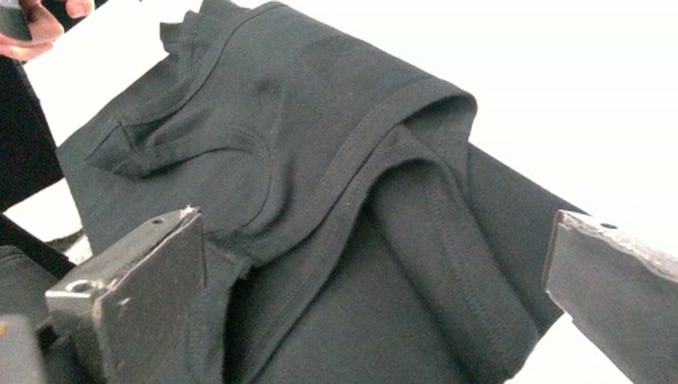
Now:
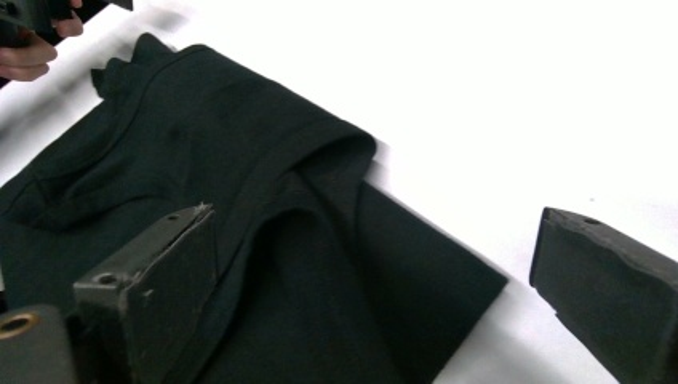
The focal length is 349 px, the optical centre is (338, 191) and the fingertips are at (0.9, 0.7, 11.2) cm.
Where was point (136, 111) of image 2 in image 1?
[216, 63]
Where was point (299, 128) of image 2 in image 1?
[405, 85]
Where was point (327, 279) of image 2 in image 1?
[441, 229]
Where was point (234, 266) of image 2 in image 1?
[331, 217]
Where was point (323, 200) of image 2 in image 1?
[437, 154]
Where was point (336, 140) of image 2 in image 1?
[444, 98]
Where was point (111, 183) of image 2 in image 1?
[189, 133]
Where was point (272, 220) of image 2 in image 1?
[392, 168]
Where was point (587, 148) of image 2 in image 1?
out of view
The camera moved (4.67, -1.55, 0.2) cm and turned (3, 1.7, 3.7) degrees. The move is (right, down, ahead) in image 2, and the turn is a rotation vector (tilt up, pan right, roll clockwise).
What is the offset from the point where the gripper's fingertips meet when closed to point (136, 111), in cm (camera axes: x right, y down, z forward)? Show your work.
Match in image 1: (216, 63)
Lens distortion: small
Corrected for the turn = (216, 63) rotated by (-3, -1.7, -3.7) degrees = (199, 90)
Disparity in x = 199 - 136 = 63 px
Pixels from centre = 199 - 338 = -139 px
Depth = (focal length × move right - pixels from centre × move ahead) / disparity = (349 × 4.67 - (-139) × 0.2) / 63 = (1629.83 - (-27.8)) / 63 = 1657.63 / 63 = 26.3 cm
Right of the camera ≈ -15.4 cm
Down from the camera ≈ -6.1 cm
From the fingertips = (right, down, depth) - fingertips = (-15.4, -6.1, 26.3) - (0.9, 0.7, 11.2) = (-16.3, -6.8, 15.1) cm
Between the fingers? no
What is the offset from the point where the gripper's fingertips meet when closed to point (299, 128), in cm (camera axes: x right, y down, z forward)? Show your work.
Match in image 1: (405, 85)
Lens distortion: small
Corrected for the turn = (405, 85) rotated by (-3, -1.7, -3.7) degrees = (387, 101)
Disparity in x = 387 - 299 = 88 px
Pixels from centre = 387 - 338 = 49 px
Depth = (focal length × move right - pixels from centre × move ahead) / disparity = (349 × 4.67 - 49 × 0.2) / 88 = (1629.83 - 9.8) / 88 = 1620.03 / 88 = 18.4 cm
Right of the camera = (x - centre x) × depth / focal length = (299 - 338) × 18.4 / 349 = -2.1 cm
Down from the camera = (y - centre y) × depth / focal length = (128 - 191) × 18.4 / 349 = -3.3 cm
From the fingertips = (right, down, depth) - fingertips = (-2.1, -3.3, 18.4) - (0.9, 0.7, 11.2) = (-3.0, -4.0, 7.2) cm
Between the fingers? no
